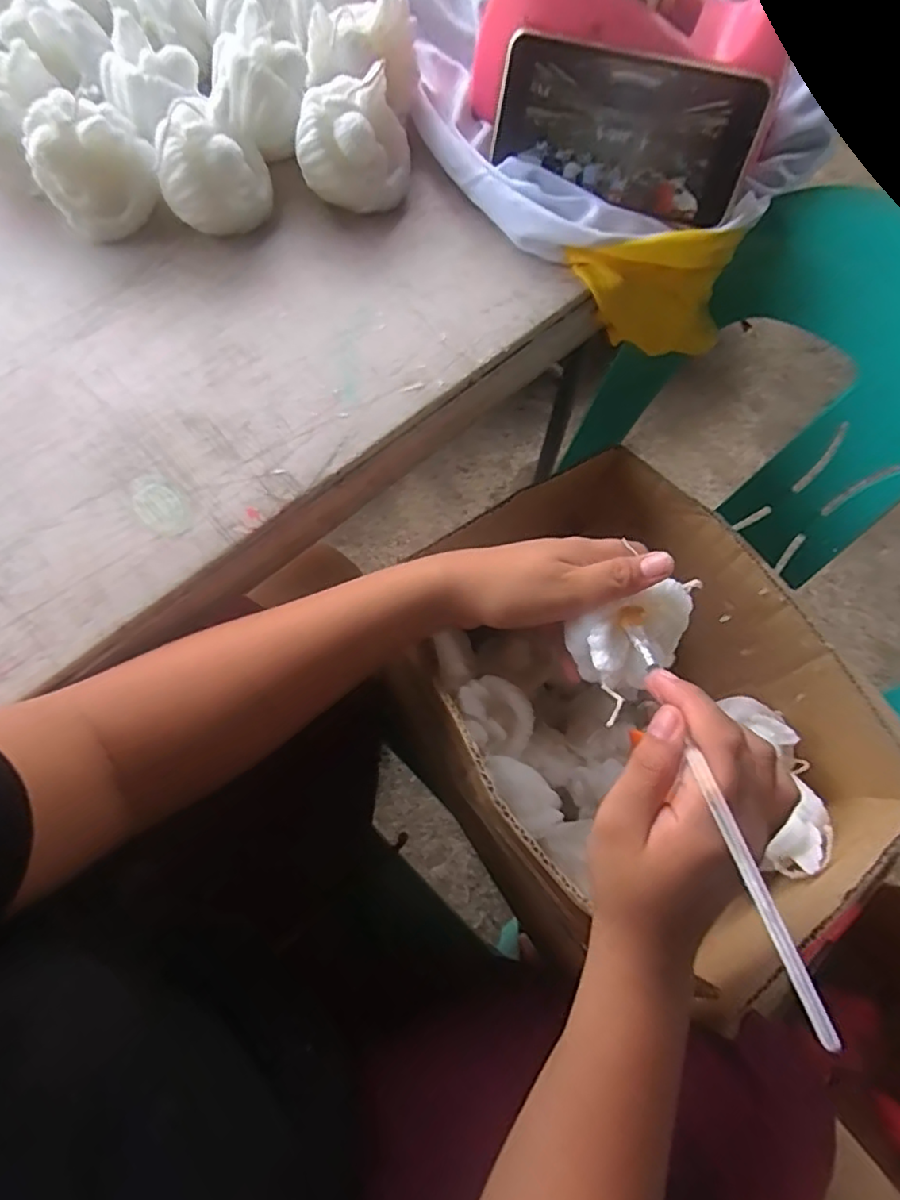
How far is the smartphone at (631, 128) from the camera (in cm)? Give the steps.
Edges: (497, 108), (748, 157)
Physical size across the line of sight: about 15.9 cm
Size in pixels = sqrt((748 - 497)^2 + (157 - 108)^2) = 256 px
Focal length: about 600 px
Depth = focal length * physical size / size in pixels = 600 * 15.9 / 256 = 37.3 cm
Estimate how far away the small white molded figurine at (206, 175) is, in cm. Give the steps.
Edges: (208, 99), (208, 235)
Physical size across the line of sight: about 8.2 cm
Size in pixels = 235 - 99 = 136 px
Depth = focal length * physical size / size in pixels = 600 * 8.2 / 136 = 36.2 cm
